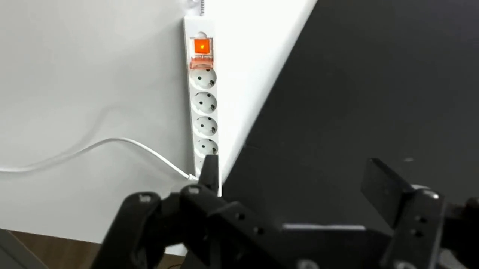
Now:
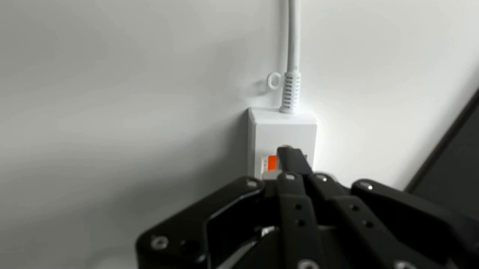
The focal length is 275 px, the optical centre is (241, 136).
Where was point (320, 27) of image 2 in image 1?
out of view
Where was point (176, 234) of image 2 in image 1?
on the gripper
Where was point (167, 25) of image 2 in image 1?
out of view
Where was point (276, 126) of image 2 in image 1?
[195, 21]
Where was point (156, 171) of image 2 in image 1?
[135, 56]
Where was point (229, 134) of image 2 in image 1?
[175, 32]
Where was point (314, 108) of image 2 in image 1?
[222, 16]
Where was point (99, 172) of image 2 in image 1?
[102, 56]
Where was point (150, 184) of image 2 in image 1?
[132, 64]
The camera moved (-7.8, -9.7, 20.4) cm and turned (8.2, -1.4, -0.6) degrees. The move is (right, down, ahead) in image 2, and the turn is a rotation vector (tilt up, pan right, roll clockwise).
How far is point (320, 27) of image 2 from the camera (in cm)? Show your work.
In image 1: out of view, so can't triangulate
Estimated depth ≈ 21.0 cm
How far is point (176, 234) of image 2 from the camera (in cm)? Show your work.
In image 1: it moves with the camera, so can't triangulate
Estimated depth ≈ 8.9 cm
